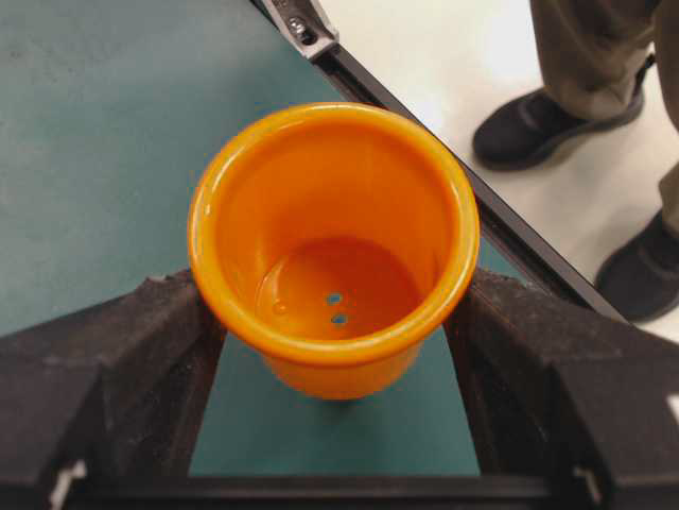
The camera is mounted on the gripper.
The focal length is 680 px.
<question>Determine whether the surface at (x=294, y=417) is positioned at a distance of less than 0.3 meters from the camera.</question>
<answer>yes</answer>
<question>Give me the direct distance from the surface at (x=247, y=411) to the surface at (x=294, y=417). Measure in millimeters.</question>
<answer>14 millimeters</answer>
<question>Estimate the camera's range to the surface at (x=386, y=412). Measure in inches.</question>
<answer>7.7 inches</answer>
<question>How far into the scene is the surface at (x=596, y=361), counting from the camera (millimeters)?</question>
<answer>97 millimeters</answer>
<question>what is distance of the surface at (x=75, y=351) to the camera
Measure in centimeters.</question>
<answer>10.4 centimeters</answer>
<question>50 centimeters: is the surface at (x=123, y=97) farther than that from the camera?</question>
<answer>no</answer>
